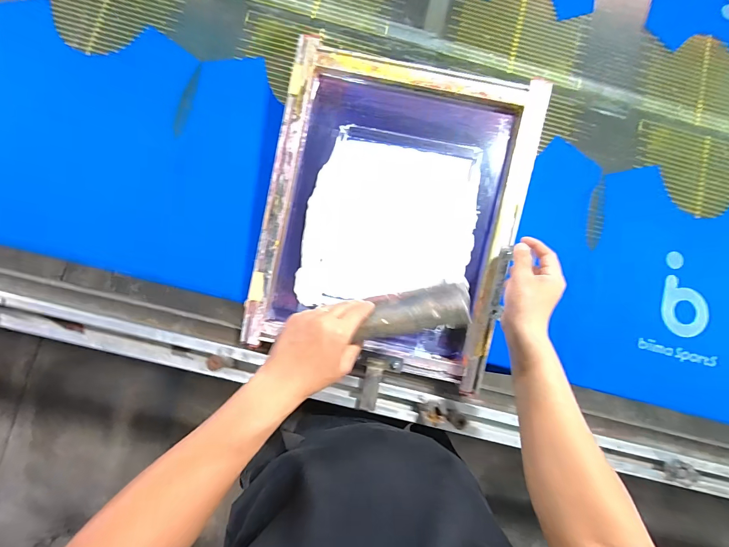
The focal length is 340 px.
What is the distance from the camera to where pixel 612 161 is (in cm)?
66.1

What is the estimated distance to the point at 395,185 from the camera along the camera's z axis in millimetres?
568

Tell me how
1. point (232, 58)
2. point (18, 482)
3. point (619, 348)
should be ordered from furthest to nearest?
point (18, 482)
point (619, 348)
point (232, 58)

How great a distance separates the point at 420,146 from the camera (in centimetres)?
54.9

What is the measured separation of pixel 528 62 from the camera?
67.1 centimetres

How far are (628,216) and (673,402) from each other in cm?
61.5

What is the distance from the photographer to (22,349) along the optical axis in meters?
1.24

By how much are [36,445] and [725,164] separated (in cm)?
212.7

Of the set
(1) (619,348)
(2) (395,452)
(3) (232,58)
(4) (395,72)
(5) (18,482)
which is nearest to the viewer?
(2) (395,452)

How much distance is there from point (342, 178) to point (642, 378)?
1.10 meters

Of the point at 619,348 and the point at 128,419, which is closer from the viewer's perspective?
the point at 619,348

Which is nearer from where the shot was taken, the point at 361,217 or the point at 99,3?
the point at 361,217

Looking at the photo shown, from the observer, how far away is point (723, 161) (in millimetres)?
661

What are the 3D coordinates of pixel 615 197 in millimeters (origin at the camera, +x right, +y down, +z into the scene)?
(510, -155, 685)

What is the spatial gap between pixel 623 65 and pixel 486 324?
0.60 metres

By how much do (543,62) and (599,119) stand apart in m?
0.16

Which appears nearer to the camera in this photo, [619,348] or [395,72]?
[395,72]

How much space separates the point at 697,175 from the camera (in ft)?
2.13

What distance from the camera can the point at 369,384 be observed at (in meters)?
0.54

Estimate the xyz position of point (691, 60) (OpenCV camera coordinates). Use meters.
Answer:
(0.657, -0.428, 0.679)

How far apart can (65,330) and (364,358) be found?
1.614ft

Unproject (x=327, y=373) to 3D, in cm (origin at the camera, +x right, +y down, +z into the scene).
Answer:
(-4.1, 10.9, 36.7)

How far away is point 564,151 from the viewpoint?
650mm
